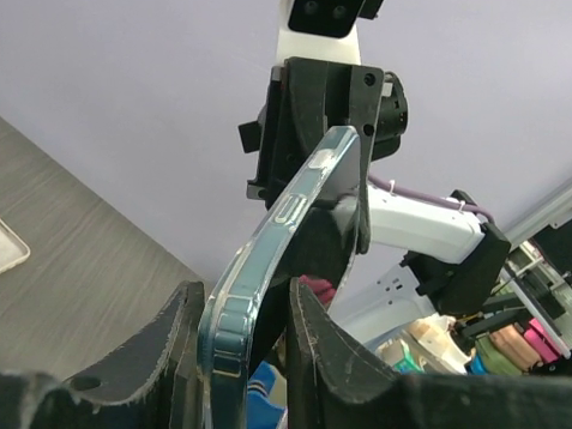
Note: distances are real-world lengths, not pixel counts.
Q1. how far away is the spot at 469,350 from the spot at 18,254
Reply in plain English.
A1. The distance is about 140.4 centimeters.

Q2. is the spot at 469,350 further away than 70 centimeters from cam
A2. Yes

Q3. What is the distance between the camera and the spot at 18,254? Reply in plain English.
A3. I'd say 57.6 centimeters.

